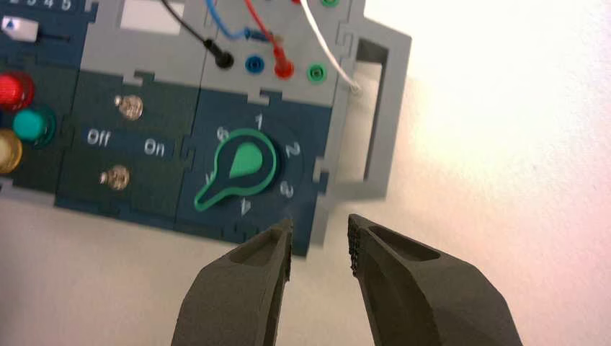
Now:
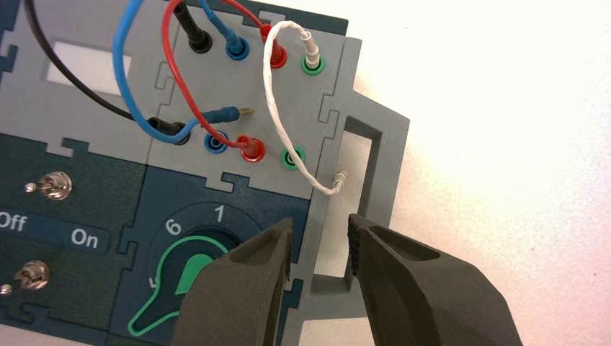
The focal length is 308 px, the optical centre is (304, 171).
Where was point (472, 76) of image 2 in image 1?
[473, 15]
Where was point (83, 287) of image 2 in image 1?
[155, 185]
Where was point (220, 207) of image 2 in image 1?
[260, 118]
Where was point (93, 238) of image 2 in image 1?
[161, 147]
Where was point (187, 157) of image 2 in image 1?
[232, 79]
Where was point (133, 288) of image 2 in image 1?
[193, 184]
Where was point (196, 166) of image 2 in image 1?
[239, 86]
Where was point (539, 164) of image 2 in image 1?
[539, 90]
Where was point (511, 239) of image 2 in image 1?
[515, 159]
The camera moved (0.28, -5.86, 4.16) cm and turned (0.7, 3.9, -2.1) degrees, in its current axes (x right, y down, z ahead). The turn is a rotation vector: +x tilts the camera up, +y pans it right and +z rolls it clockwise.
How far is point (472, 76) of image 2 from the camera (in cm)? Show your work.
Match in image 1: (473, 15)
Lens distortion: small
Without the rotation = (473, 15) rotated by (-0.7, -3.9, 2.1) degrees = (451, 31)
Disparity in y = 31 − 76 = -45 px
Pixels from centre = 31 − 171 = -140 px
Depth = (focal length × move down − pixels from centre × move ahead) / disparity = (308 × (-5.86) − (-140) × 4.16) / (-45) = (-1804.88 − (-582.4)) / (-45) = -1222.48 / (-45) = 27.2 cm
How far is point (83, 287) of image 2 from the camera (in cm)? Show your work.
Match in image 1: (155, 185)
Lens distortion: small
Without the rotation = (155, 185) rotated by (-0.7, -3.9, 2.1) degrees = (128, 183)
Disparity in y = 183 − 287 = -104 px
Pixels from centre = 183 − 171 = 12 px
Depth = (focal length × move down − pixels from centre × move ahead) / disparity = (308 × (-5.86) − 12 × 4.16) / (-104) = (-1804.88 − 49.92) / (-104) = -1854.8 / (-104) = 17.8 cm
